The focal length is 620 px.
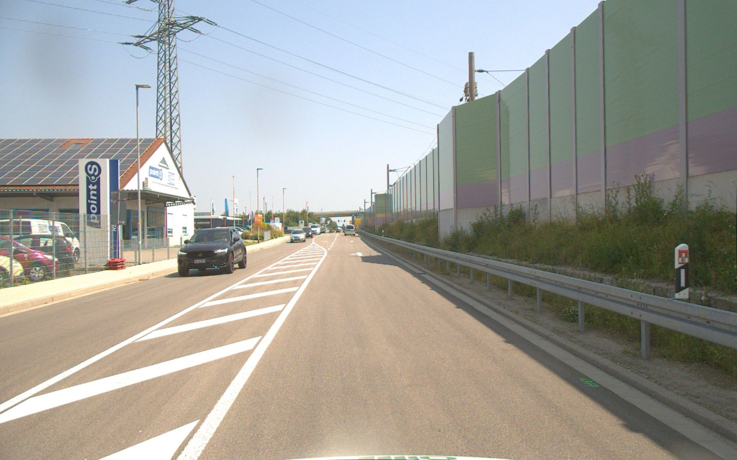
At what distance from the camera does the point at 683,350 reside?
7.30 meters

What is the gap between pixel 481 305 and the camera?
12.7m

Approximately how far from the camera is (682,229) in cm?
992

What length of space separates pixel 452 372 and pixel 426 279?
12549 mm

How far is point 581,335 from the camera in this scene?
871 cm

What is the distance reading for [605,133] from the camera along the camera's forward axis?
15889mm

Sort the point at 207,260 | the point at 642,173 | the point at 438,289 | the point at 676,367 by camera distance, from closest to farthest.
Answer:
the point at 676,367 < the point at 642,173 < the point at 438,289 < the point at 207,260

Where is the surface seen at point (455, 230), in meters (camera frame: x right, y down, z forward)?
(3.78, 0.20, 28.83)

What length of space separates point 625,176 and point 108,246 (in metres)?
21.5

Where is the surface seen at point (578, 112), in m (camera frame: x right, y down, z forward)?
(5.80, -3.09, 17.66)

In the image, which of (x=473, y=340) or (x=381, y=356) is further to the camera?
(x=473, y=340)

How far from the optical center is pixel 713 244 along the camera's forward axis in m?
9.78

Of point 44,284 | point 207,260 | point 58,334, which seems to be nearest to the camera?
point 58,334

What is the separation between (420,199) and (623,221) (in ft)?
125

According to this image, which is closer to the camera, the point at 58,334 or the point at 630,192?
the point at 58,334

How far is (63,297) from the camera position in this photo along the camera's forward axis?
1557cm

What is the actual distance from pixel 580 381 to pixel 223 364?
388cm

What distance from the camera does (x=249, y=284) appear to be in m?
17.4

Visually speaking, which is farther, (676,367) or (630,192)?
(630,192)

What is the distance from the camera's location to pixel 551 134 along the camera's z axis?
783 inches

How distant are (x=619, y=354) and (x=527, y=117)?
1612 cm

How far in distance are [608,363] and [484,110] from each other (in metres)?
20.9

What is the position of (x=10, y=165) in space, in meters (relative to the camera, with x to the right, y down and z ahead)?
(-26.78, -4.27, 45.59)
